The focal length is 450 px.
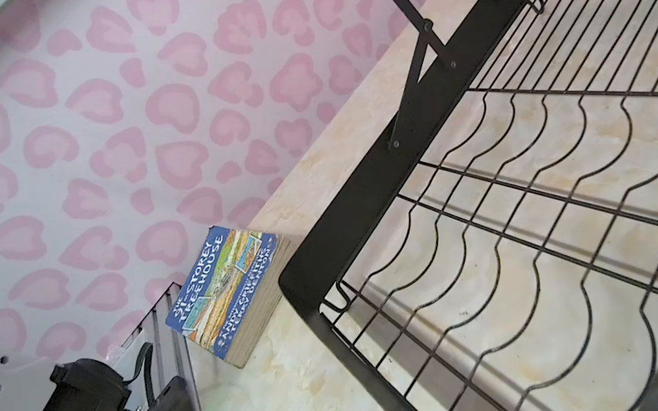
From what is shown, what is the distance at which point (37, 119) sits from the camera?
670 mm

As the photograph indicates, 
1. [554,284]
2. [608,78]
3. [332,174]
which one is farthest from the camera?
[332,174]

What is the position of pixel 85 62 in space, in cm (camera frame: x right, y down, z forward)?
(-31.6, -18.3, 66.7)

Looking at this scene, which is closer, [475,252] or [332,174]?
[475,252]

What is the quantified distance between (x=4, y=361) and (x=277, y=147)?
0.462 m

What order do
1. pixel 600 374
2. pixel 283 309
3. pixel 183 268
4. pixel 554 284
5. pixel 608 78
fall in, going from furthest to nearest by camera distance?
pixel 183 268, pixel 283 309, pixel 608 78, pixel 554 284, pixel 600 374

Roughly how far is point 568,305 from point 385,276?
15.8 cm

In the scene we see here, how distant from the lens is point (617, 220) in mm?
266

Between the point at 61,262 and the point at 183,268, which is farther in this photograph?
the point at 183,268

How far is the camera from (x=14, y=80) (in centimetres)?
64.9

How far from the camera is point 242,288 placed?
547 millimetres

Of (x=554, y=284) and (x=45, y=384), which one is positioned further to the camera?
(x=45, y=384)

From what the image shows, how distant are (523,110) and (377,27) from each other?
0.477 meters

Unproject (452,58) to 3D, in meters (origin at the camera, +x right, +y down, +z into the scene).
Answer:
(0.123, -0.135, 0.421)

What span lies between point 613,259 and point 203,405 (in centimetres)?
43.1

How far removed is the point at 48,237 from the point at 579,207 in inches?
27.34

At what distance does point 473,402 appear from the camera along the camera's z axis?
0.287 metres

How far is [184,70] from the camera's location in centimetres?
70.8

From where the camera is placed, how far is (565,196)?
0.302 meters

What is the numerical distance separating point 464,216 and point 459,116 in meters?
0.114

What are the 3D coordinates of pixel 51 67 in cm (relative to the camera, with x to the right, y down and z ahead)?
(-35.0, -17.3, 65.7)

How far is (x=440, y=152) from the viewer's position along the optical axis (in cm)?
41.8

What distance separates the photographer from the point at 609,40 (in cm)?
34.0
